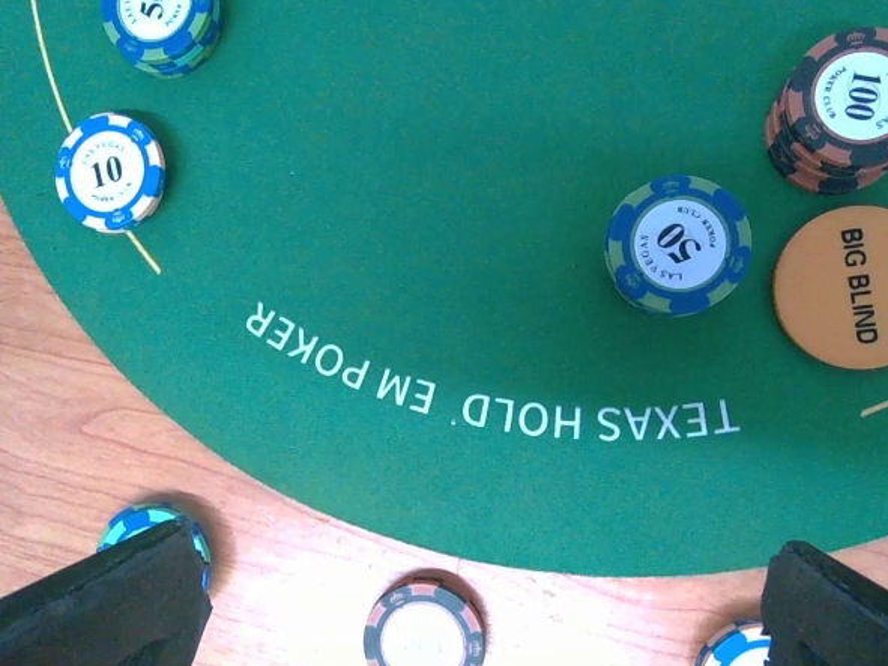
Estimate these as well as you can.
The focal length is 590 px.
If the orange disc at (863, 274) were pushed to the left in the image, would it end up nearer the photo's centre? yes
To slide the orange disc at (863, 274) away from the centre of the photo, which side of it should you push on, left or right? left
